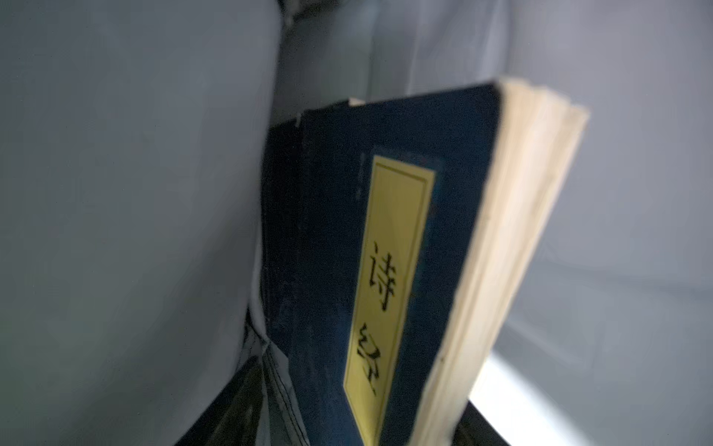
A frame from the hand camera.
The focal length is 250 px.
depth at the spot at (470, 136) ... 50 mm
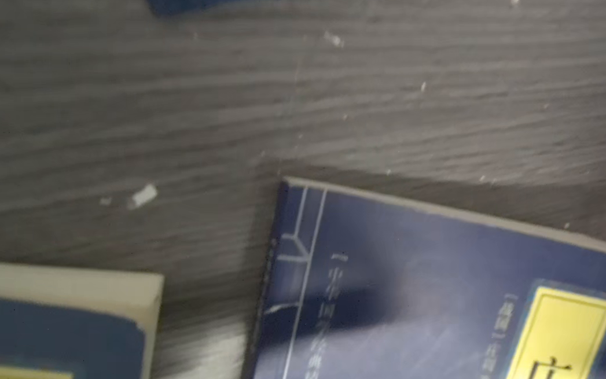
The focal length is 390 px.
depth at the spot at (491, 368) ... 116 mm
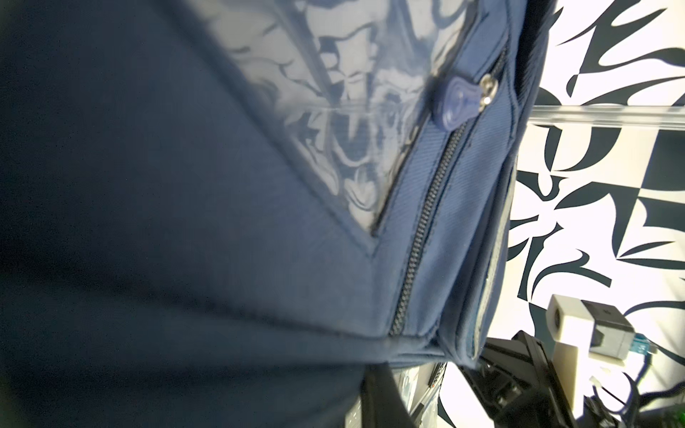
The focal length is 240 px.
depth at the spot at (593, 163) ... 609 mm
